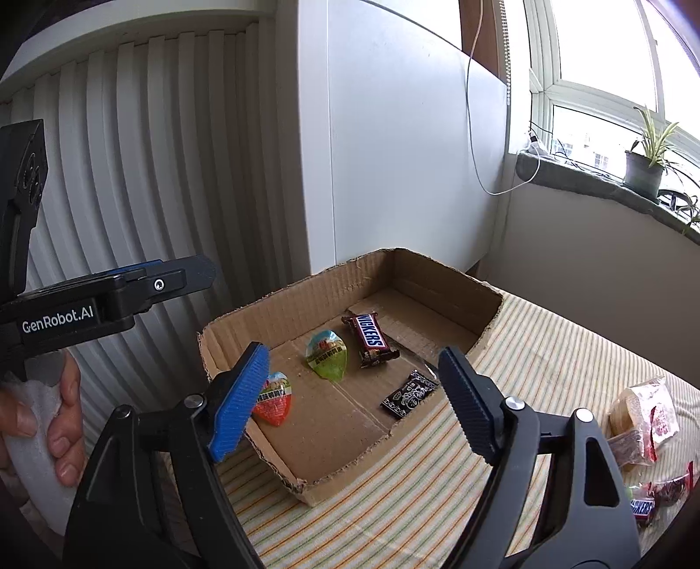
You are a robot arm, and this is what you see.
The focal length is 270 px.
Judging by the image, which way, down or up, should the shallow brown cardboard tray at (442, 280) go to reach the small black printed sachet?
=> down
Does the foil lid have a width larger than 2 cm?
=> yes
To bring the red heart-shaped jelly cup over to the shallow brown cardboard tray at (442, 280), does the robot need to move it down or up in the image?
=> up
